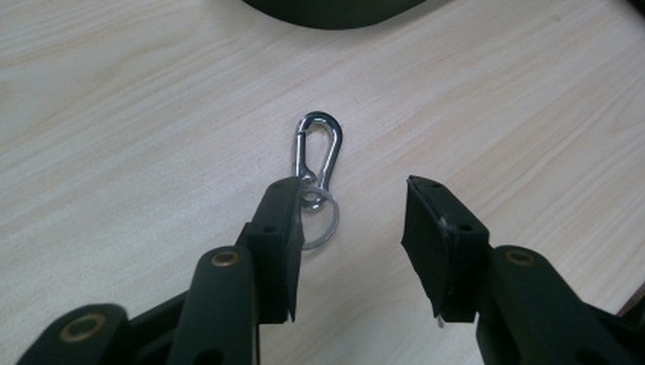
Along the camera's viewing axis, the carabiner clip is 6.5 inches out.
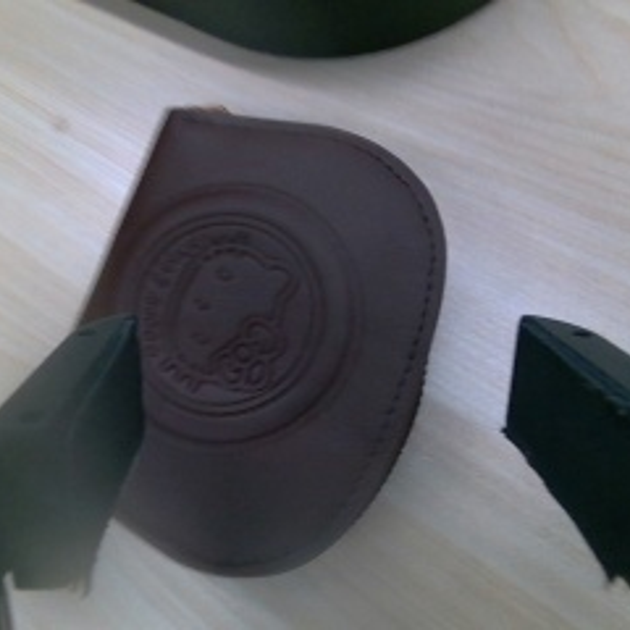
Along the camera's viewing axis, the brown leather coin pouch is 5.3 inches out.
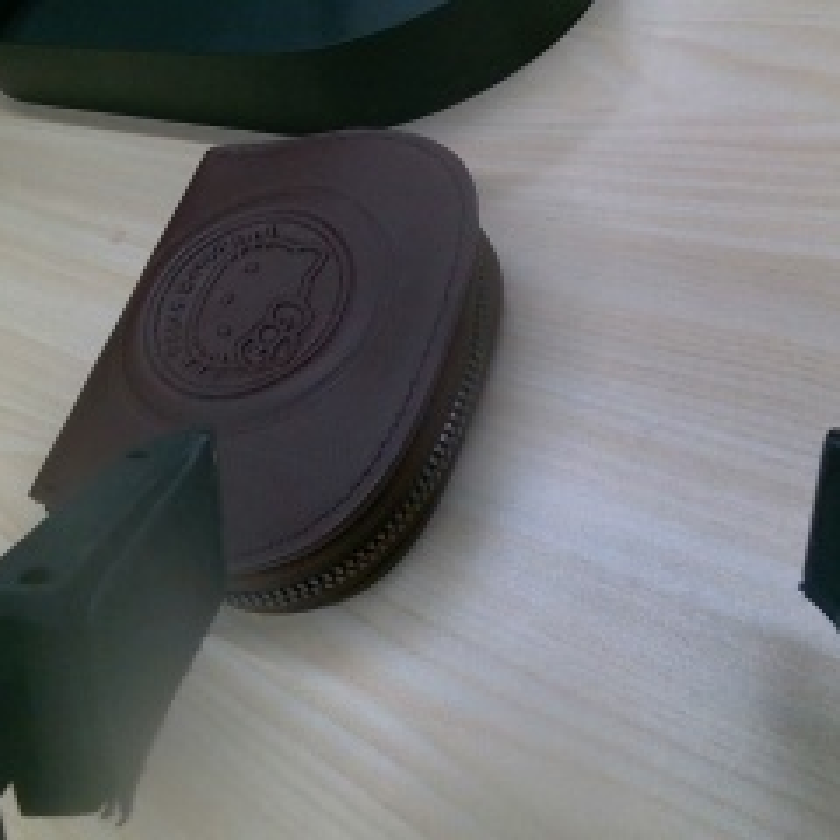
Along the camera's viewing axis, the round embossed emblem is 6.5 inches out.
